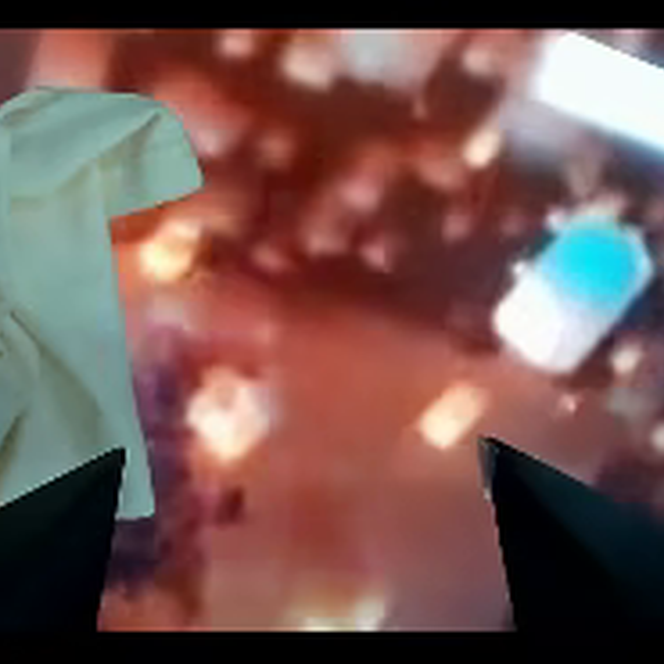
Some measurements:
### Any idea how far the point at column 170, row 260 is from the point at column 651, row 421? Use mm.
189 mm

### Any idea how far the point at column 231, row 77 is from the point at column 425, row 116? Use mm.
69 mm

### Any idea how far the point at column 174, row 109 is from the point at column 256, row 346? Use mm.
90 mm

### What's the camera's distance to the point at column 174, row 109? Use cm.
30 cm

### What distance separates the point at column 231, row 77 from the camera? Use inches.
12 in

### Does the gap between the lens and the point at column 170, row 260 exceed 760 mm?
no

